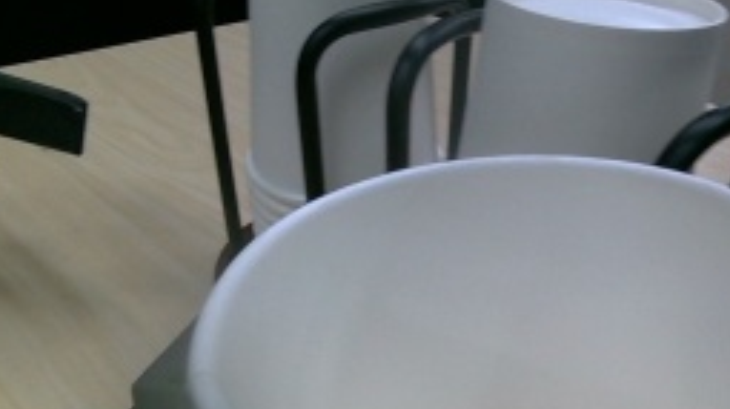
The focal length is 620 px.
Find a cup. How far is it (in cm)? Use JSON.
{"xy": [599, 41], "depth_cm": 12.2}
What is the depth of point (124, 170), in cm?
34.4
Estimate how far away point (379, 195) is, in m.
0.085
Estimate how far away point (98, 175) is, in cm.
33.6
